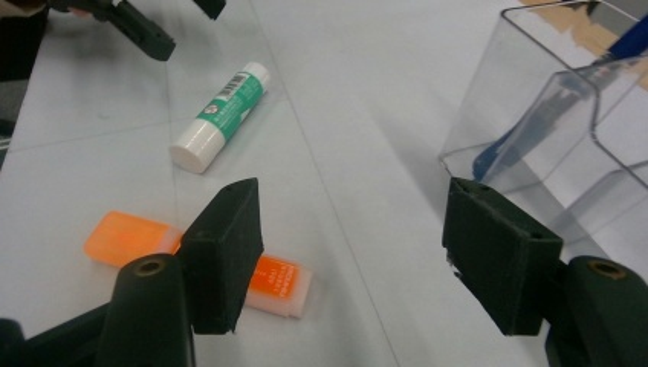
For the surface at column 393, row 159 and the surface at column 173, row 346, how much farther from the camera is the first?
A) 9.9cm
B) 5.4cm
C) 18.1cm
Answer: C
